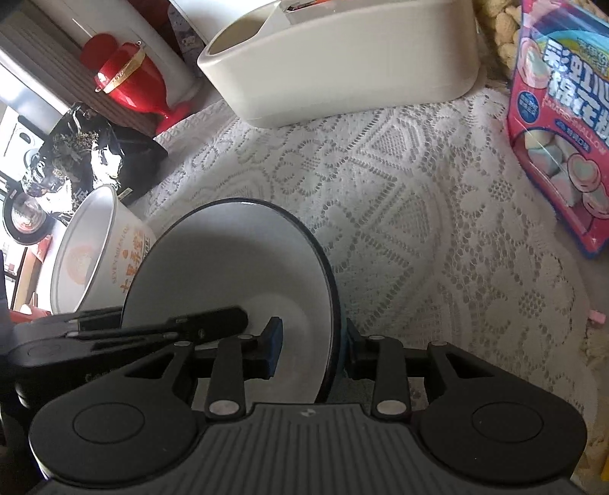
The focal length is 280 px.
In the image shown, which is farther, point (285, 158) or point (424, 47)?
point (285, 158)

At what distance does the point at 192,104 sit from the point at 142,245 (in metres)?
1.404

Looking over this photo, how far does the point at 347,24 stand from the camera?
5.66 inches

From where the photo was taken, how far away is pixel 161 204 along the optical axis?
30.3 cm

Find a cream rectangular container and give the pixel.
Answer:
[343,57]

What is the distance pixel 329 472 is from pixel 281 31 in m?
0.232

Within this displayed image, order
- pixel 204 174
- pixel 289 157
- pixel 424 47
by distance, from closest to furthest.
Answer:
pixel 424 47 < pixel 289 157 < pixel 204 174

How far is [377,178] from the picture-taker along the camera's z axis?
0.198 metres

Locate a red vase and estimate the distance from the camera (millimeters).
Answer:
(129,76), 882 millimeters

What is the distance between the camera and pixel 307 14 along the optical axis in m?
0.153

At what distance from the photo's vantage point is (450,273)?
15.4 cm

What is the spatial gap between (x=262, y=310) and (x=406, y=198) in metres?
0.119

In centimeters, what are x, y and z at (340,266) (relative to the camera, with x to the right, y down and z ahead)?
(2.1, 0.6, 18.6)

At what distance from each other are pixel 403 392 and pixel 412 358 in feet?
0.079

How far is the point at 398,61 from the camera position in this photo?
0.166 m

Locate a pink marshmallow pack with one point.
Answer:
(563,152)

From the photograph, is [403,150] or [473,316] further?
[403,150]

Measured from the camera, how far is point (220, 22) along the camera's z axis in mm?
1004

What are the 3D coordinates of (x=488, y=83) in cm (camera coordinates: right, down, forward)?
(15.9, -15.2, 17.7)

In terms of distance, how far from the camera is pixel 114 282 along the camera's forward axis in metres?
0.188
